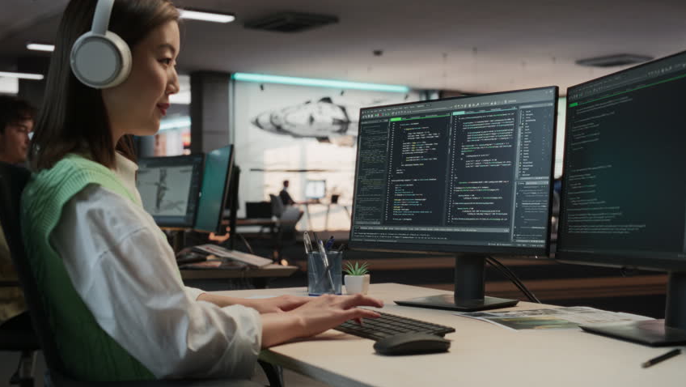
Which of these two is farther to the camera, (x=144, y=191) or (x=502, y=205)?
(x=144, y=191)

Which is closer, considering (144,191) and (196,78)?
(144,191)

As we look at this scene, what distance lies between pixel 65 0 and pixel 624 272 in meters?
8.40

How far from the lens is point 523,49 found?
10922 mm

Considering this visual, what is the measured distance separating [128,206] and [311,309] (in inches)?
17.1

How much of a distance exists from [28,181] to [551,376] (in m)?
0.86

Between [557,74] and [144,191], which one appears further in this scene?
[557,74]

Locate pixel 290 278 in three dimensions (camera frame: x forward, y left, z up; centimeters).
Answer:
(768, 59, -97)

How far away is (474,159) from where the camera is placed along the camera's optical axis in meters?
1.68

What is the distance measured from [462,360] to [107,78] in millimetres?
727

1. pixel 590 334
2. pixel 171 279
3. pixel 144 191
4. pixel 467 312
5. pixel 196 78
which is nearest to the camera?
pixel 171 279

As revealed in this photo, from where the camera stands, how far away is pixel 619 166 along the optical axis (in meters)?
1.32

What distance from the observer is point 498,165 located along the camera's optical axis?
164cm

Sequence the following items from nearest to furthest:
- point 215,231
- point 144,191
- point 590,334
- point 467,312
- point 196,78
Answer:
1. point 590,334
2. point 467,312
3. point 215,231
4. point 144,191
5. point 196,78

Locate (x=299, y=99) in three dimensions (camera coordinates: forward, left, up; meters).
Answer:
(14.12, 0.91, 1.96)

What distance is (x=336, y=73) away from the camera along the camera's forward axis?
1316 cm

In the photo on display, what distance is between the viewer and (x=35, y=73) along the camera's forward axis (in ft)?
37.1

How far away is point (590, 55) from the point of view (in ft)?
37.7

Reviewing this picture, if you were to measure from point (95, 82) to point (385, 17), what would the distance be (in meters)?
8.09

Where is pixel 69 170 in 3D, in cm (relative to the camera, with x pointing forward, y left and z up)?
(100, 40, 3)

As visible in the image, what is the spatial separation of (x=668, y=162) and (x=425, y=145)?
677 mm

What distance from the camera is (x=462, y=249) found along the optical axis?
1684 mm

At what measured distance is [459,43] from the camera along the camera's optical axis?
1041 centimetres
